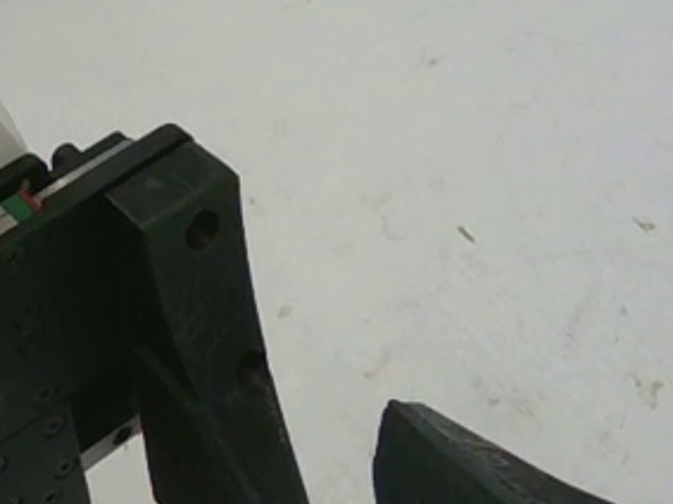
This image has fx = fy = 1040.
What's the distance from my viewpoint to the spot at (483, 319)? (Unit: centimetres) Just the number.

58.5

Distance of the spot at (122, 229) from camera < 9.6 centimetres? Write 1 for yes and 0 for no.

0

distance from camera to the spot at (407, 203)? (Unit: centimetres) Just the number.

62.4

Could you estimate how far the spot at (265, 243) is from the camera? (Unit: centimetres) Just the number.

61.5

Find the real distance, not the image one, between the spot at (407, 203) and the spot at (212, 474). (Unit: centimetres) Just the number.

43.5

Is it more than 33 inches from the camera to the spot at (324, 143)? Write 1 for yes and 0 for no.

0

